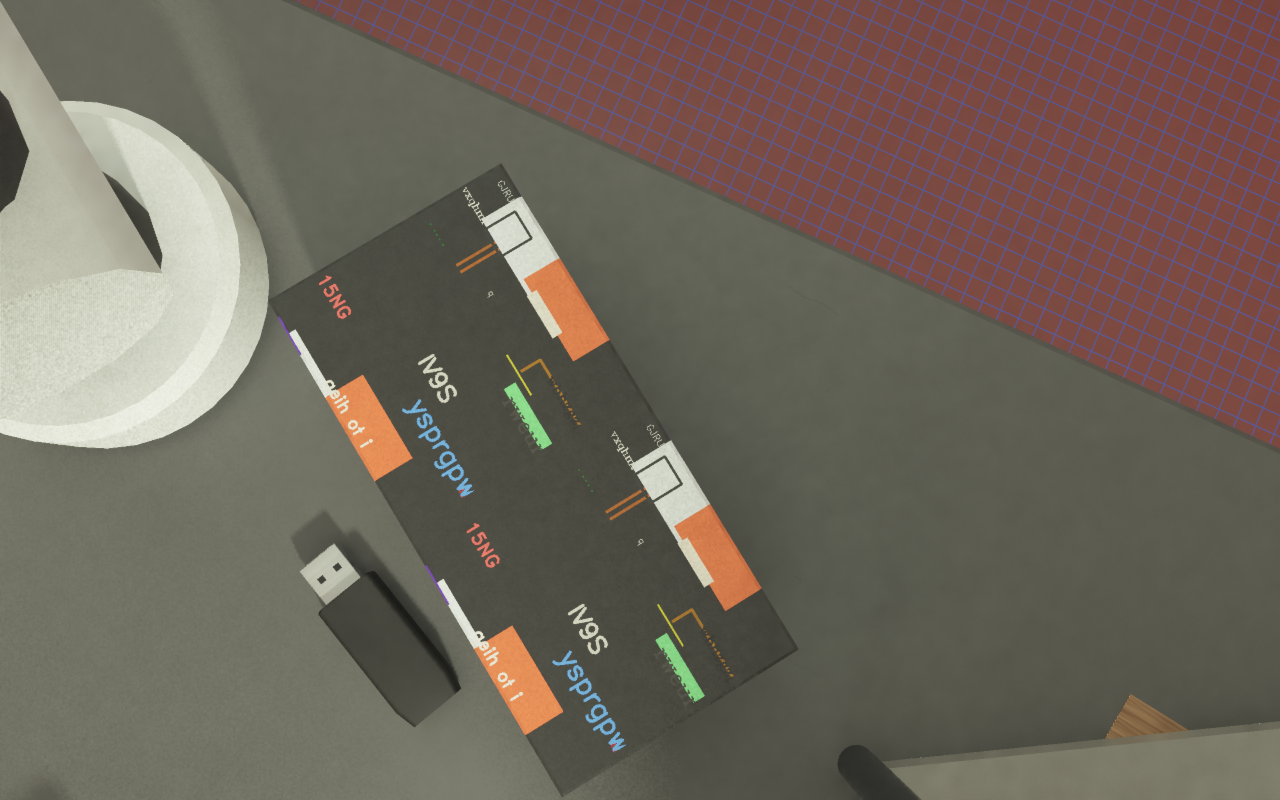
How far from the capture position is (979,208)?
120.7cm

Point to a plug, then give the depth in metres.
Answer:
(381, 636), 0.341 metres

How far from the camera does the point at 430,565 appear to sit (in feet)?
0.895

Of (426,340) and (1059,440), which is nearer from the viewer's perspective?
(426,340)

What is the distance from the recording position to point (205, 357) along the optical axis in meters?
0.323

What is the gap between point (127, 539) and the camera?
351 millimetres

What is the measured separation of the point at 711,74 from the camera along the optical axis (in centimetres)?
121.4

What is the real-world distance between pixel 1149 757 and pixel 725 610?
145 millimetres

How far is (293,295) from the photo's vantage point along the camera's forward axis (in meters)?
0.278

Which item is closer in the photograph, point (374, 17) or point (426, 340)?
point (426, 340)

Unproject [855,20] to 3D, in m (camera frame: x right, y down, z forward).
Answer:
(0.206, -0.363, 1.221)

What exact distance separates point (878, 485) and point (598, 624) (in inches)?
4.51

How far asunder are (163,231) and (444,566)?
122mm

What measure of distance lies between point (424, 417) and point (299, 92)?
0.136m

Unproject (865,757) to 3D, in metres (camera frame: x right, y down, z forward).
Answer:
(0.058, 0.093, 0.331)

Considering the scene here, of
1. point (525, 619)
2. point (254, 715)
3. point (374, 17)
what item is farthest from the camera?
point (374, 17)

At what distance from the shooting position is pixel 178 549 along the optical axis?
0.351m

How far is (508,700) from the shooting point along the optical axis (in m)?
0.271
